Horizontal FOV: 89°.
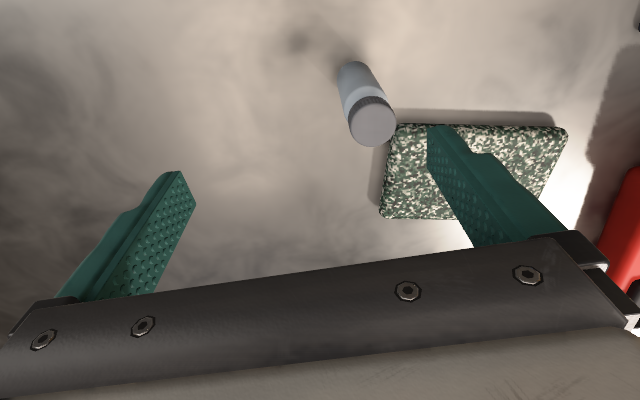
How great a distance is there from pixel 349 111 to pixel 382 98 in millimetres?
18

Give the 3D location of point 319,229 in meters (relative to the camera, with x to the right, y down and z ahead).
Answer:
(0.000, 0.029, 0.321)

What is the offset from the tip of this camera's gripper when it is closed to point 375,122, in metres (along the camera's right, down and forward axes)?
(0.035, -0.024, 0.014)

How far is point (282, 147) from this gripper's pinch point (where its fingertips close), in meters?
0.124

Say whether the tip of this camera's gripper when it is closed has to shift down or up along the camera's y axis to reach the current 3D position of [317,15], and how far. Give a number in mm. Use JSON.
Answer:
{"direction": "up", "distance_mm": 107}

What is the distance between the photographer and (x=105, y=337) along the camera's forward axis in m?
0.063

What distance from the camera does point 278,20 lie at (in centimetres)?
21.8

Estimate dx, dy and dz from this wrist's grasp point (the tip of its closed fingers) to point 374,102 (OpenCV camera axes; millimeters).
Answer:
(34, -33, 9)

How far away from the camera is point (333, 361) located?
5.1 cm

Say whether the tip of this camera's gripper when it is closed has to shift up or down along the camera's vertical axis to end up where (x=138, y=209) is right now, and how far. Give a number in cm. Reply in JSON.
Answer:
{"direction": "down", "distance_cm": 1.8}

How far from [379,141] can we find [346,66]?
83mm

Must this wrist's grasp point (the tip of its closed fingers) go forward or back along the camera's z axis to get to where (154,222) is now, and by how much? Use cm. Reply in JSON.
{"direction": "back", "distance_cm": 2.8}

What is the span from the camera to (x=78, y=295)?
9.2cm

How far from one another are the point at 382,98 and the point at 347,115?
0.97 inches

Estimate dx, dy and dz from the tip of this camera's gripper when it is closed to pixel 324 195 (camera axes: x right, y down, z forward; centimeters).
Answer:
(1.1, 1.1, 14.7)

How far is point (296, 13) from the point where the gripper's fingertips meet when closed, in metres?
0.126

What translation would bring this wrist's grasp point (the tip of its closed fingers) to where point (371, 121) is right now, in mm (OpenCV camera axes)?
(33, -25, 13)

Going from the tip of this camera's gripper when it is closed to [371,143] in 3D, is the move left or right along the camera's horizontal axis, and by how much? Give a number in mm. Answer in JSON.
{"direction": "right", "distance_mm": 34}

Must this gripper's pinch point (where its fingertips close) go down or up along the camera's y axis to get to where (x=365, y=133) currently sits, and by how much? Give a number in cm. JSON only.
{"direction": "up", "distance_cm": 2.0}

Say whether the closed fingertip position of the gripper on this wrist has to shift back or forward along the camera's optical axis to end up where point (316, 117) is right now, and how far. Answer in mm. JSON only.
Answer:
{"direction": "forward", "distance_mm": 105}
